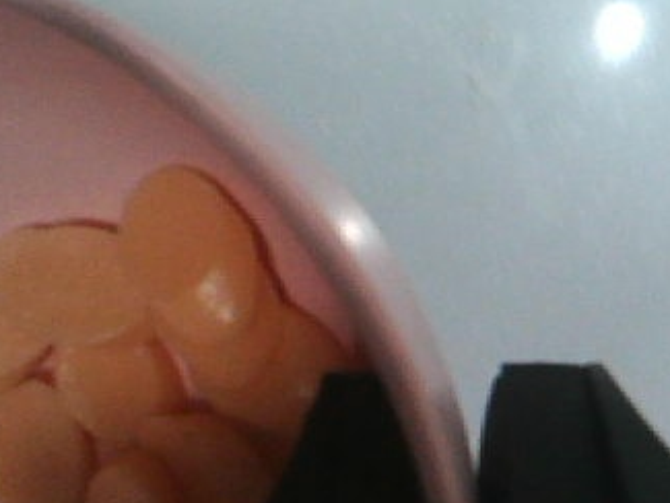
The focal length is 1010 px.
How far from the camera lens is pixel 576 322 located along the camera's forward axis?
285 millimetres

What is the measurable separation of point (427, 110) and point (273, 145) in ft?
0.161

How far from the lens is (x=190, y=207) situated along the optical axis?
0.138 m

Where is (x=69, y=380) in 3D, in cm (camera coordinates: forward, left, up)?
(15.2, 3.8, -1.8)

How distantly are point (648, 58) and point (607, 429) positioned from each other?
23.0 cm

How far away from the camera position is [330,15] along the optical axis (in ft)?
1.073

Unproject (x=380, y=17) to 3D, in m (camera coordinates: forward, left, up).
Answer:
(0.323, -0.014, 0.075)

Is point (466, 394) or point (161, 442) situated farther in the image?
point (466, 394)

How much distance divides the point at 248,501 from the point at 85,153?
0.052 meters

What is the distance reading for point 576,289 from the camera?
28.8cm

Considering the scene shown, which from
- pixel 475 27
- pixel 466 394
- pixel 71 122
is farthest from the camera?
pixel 475 27

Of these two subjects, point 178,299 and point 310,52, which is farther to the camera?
point 310,52

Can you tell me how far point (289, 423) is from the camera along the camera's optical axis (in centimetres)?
13.9

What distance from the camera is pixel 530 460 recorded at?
0.094 m

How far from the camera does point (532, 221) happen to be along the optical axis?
0.296 meters

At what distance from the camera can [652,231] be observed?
0.287 m

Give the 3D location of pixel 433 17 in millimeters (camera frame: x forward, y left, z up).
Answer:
(320, -31, 75)

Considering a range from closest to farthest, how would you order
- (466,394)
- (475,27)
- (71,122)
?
(71,122) → (466,394) → (475,27)

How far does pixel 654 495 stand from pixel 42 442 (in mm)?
100

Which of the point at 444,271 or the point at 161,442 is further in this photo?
the point at 444,271

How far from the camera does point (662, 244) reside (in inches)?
11.24

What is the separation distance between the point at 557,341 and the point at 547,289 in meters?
0.015

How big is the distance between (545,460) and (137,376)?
7.3 centimetres
